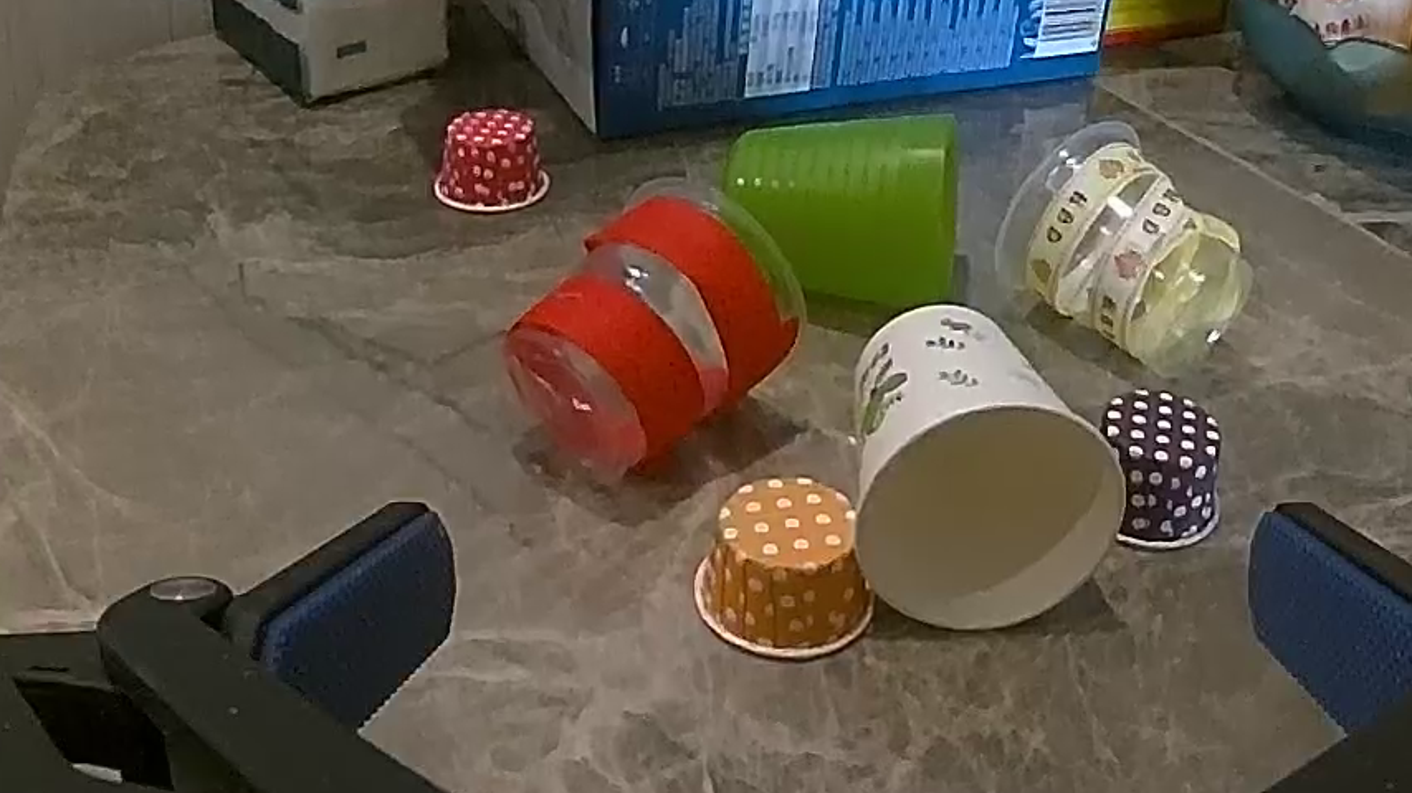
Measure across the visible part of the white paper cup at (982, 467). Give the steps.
Physical size ≈ 6.7 cm
Endpoints: (856, 470), (1116, 465)
Size in pixels = √((1116 − 856)² + (470 − 465)²) = 260 px
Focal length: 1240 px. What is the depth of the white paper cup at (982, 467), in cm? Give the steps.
Distance from the camera = focal length × physical size ÷ size in pixels = 1240 × 6.7 ÷ 260 = 32.0 cm
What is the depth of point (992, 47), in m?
0.66
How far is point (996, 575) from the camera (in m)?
0.32
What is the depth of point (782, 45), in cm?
59.2
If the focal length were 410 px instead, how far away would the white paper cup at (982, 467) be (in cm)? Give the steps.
Distance from the camera = focal length × physical size ÷ size in pixels = 410 × 6.7 ÷ 260 = 10.6 cm
